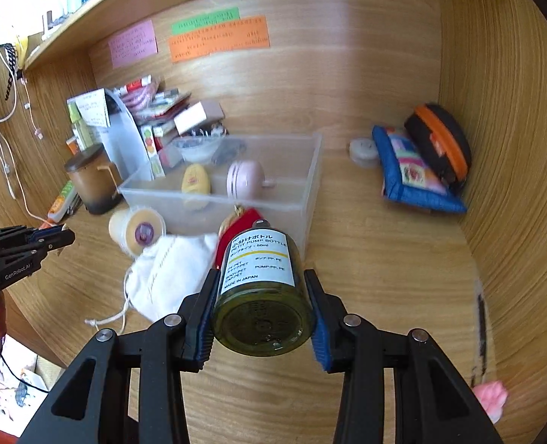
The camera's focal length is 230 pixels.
(1) Which has the larger distance to the camera, the spot at [79, 217] or the spot at [241, 225]?
Solution: The spot at [79, 217], by depth.
(2) Which has the larger distance to the camera, the spot at [61, 239] or the spot at [318, 322]?
Solution: The spot at [61, 239], by depth.
(3) Which has the larger distance to the camera, the spot at [104, 176] or the spot at [127, 159]?
Solution: The spot at [127, 159], by depth.
(4) Estimate the distance from the camera to the spot at [173, 205]. Round it.
Solution: Somewhere near 26 cm.
(5) Any idea how far the spot at [104, 176] is from the spot at [127, 159]? Round it.
Solution: They're about 10 cm apart.
